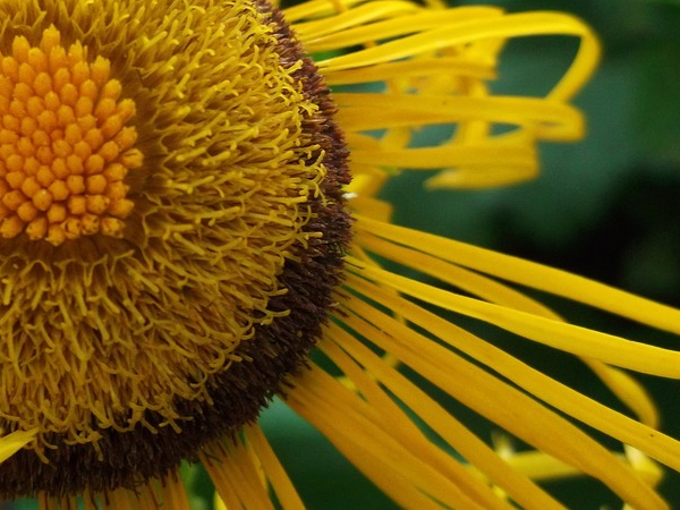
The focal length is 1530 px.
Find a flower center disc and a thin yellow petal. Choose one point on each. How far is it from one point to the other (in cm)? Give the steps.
Flower center disc: at (56, 196), depth ≈ 9.5 cm
Thin yellow petal: at (509, 300), depth ≈ 10.5 cm
Gap in the image plane ≈ 3.2 cm
Depth gap = 10.5 - 9.5 = 1.0 cm
Distance = √(gap in the image plane² + depth gap²) = √(3.2² + 1.0²) = 3.4 cm
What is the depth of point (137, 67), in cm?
9.9
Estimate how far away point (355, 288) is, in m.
0.10
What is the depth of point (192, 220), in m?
0.10
